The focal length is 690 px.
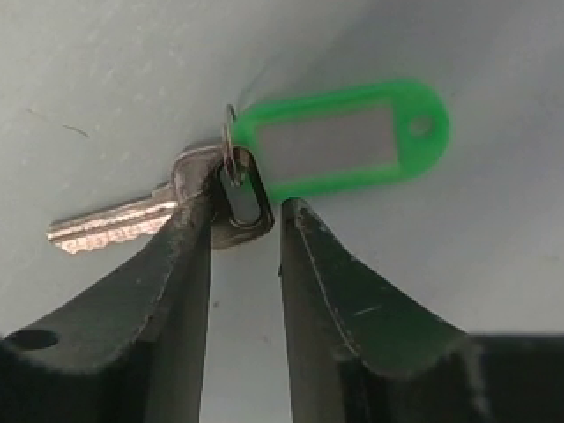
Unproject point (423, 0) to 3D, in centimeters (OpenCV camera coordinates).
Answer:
(3.0, -4.5, 14.6)

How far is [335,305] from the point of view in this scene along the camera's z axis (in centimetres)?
8.9

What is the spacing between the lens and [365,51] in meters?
0.15

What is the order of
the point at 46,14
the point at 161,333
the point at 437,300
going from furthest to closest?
the point at 437,300
the point at 46,14
the point at 161,333

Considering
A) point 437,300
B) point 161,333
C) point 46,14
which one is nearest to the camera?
point 161,333

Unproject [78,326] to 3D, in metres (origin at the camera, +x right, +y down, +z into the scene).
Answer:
(-0.024, 0.013, 0.081)

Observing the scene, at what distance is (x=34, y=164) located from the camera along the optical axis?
0.520 feet

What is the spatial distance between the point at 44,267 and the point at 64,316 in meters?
0.09

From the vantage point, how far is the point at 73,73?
0.496 ft

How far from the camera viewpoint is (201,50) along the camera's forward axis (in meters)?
0.15

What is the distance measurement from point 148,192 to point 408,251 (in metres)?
0.06

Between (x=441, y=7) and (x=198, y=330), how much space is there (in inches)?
3.34

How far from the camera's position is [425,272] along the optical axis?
0.17 m

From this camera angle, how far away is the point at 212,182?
15.6 cm

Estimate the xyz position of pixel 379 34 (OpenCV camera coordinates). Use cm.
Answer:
(2.1, -3.9, 14.8)

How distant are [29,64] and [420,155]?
9.0 cm

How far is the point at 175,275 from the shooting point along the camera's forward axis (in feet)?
0.33

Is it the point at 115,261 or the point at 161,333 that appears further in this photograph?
the point at 115,261

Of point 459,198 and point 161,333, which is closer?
point 161,333

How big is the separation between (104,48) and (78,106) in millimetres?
15

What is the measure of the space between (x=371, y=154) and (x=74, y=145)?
68mm

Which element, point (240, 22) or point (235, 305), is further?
point (235, 305)

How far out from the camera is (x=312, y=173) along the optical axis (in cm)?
15.5
